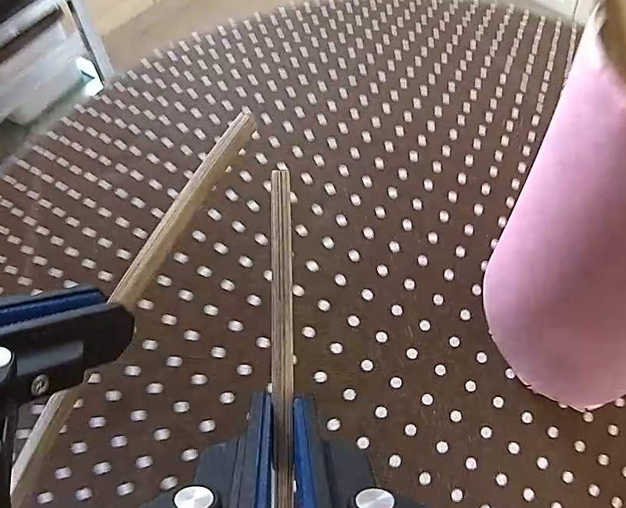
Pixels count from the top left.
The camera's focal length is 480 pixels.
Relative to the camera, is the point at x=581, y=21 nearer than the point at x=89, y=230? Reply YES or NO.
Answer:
NO
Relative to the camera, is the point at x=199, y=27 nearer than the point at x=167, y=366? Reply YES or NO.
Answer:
NO
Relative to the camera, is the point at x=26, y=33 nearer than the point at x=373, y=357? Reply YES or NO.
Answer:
NO
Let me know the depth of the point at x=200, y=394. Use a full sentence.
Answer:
The point at x=200, y=394 sits 17.4 cm from the camera.
